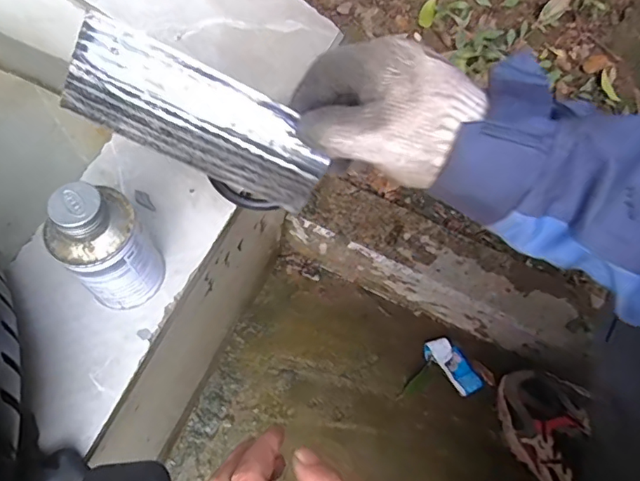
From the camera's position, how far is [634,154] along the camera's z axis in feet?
0.952

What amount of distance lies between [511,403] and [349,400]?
0.223 metres

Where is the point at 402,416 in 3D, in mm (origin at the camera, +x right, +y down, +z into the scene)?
(116, 254, 768)

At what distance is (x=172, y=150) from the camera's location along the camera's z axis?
356mm

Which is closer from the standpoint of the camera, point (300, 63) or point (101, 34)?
point (101, 34)

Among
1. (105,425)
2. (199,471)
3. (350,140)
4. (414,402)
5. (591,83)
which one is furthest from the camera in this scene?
(591,83)

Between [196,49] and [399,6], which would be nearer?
[196,49]

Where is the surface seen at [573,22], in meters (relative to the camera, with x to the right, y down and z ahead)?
(0.420, -0.365, 0.901)

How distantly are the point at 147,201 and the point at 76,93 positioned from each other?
141 millimetres

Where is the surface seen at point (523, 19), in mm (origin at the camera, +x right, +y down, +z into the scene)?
(334, -367, 885)

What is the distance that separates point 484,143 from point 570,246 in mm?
89

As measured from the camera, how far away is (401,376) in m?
0.793

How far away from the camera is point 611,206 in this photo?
304 mm

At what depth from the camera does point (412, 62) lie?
1.011 feet

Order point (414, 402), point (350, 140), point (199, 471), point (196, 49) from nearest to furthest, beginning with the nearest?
point (350, 140)
point (196, 49)
point (199, 471)
point (414, 402)

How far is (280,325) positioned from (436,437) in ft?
0.896

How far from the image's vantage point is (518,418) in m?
0.739

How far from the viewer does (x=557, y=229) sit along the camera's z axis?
1.076 feet

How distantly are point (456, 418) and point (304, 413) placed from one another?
0.220 m

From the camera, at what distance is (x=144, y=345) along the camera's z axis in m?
0.408

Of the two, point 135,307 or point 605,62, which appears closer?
point 135,307

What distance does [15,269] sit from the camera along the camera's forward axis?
424 mm

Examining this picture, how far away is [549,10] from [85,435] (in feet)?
3.054
